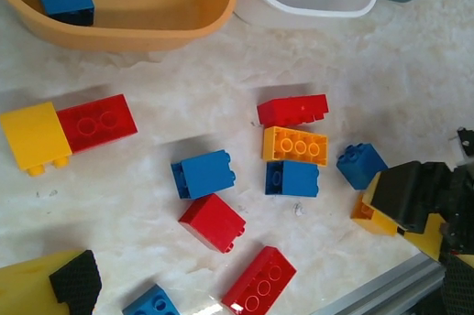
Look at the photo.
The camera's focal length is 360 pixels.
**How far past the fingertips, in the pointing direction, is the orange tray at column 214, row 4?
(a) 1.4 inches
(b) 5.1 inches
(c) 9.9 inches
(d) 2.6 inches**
(c)

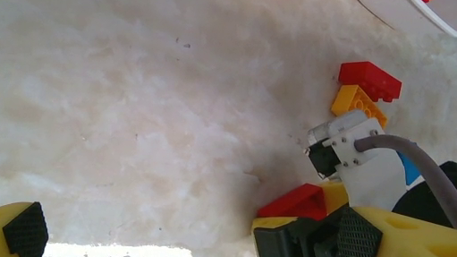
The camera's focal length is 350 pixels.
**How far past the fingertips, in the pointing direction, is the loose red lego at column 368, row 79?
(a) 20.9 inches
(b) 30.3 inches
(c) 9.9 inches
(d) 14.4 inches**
(c)

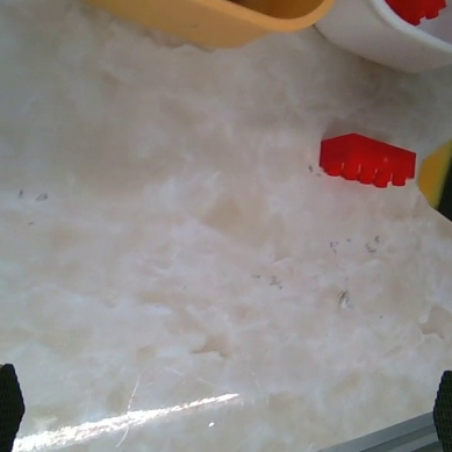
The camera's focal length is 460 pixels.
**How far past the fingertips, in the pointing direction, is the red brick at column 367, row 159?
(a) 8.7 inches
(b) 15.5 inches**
(a)

